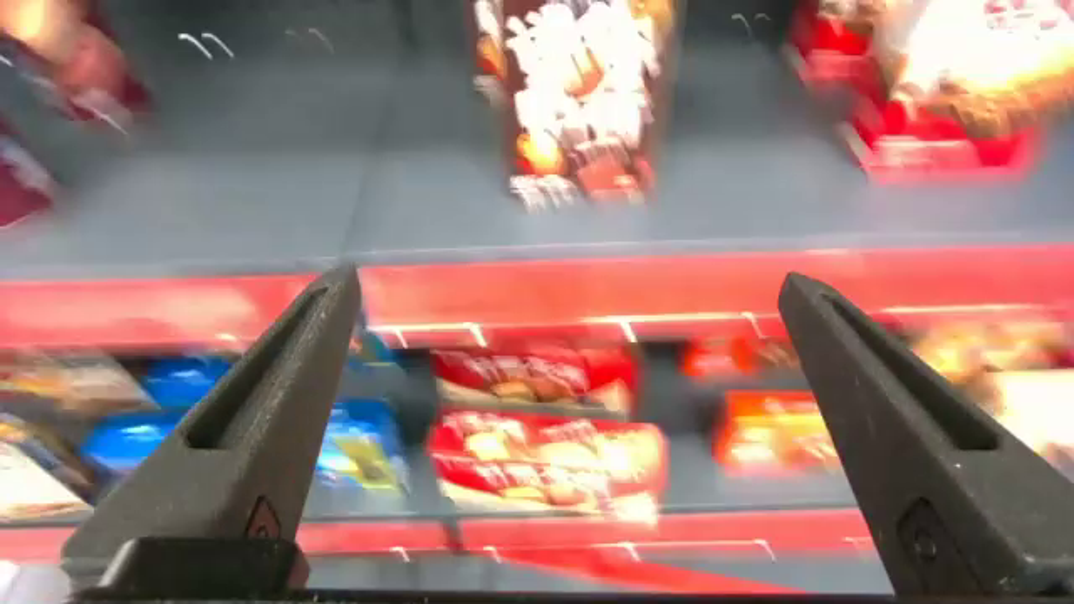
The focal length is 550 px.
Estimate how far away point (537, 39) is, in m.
0.278
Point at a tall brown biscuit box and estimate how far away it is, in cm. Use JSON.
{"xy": [588, 47], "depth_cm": 28.4}
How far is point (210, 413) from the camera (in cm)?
7.8
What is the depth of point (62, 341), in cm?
32.4
